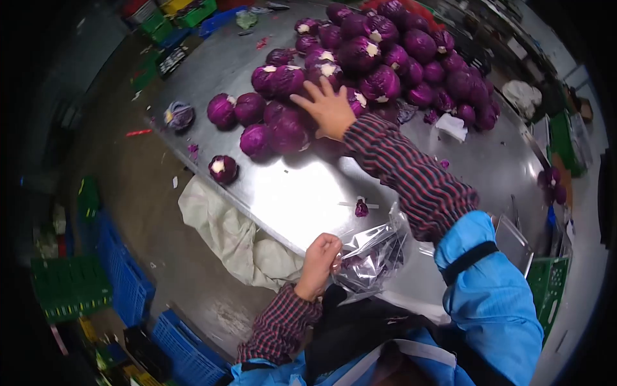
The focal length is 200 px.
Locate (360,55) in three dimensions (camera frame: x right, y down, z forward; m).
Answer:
(0.118, -0.324, 0.371)

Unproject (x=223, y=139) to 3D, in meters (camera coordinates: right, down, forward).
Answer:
(-0.304, -0.195, 0.650)

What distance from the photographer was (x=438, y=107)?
547mm

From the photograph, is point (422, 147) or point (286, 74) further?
point (422, 147)

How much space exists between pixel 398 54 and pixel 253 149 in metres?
0.495

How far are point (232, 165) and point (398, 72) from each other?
1.875 feet

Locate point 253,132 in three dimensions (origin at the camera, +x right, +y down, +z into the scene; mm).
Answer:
(-152, -167, 520)

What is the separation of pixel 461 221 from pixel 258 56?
35.45 inches

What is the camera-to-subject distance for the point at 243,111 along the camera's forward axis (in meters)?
0.550

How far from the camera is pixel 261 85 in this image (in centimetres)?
56.0

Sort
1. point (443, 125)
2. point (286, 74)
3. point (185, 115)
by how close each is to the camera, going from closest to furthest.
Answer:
point (286, 74), point (443, 125), point (185, 115)

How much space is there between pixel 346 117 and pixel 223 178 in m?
0.391

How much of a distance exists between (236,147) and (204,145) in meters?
0.136

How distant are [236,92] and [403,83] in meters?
0.625

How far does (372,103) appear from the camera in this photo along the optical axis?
0.490 metres

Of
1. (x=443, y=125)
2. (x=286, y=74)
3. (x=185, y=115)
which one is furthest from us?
(x=185, y=115)

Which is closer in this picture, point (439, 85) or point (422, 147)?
point (439, 85)

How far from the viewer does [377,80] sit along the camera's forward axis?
0.420 metres

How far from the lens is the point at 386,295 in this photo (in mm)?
473

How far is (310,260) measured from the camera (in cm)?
35.0

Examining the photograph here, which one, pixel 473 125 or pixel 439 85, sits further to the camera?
pixel 473 125

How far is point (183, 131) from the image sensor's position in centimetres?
66.3

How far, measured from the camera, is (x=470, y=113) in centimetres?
51.1
